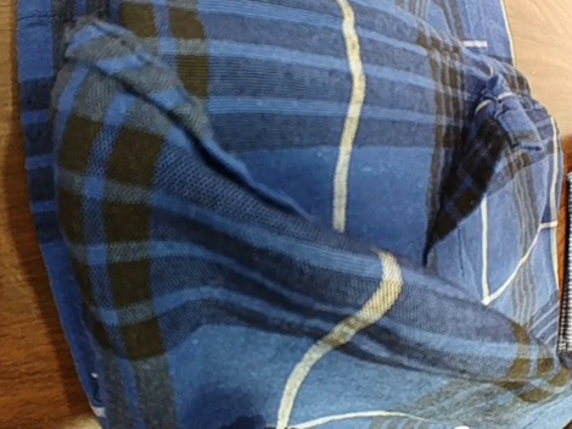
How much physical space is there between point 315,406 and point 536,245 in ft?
0.54

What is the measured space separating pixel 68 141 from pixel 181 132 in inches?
0.82

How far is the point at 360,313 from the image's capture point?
90 mm

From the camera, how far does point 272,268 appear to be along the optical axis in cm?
8.3

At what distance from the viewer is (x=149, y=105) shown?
65 mm

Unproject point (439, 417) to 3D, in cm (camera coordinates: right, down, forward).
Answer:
(5.9, 7.6, 13.5)

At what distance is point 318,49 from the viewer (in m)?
0.08

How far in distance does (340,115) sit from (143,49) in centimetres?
4.6

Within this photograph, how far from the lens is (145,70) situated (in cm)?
6.3

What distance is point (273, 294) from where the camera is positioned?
0.292 ft

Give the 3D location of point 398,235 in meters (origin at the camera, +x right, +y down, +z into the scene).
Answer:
(0.032, 0.006, 0.114)

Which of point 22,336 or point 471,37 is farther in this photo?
point 471,37

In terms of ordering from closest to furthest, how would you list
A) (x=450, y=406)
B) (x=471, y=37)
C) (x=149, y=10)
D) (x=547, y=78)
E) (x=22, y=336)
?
(x=149, y=10) < (x=22, y=336) < (x=450, y=406) < (x=471, y=37) < (x=547, y=78)

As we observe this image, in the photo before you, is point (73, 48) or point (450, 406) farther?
point (450, 406)

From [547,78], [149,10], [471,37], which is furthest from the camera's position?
[547,78]

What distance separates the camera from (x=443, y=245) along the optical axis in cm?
13.2

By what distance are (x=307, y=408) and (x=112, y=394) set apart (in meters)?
0.06

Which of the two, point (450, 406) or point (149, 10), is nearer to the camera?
point (149, 10)

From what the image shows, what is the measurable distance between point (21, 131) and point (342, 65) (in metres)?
0.08

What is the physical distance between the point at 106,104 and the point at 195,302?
4.5 cm

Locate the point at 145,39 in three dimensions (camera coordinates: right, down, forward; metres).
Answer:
(-0.024, -0.030, 0.063)

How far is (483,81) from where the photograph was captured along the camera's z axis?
0.15m

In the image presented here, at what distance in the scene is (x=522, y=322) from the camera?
0.630 feet
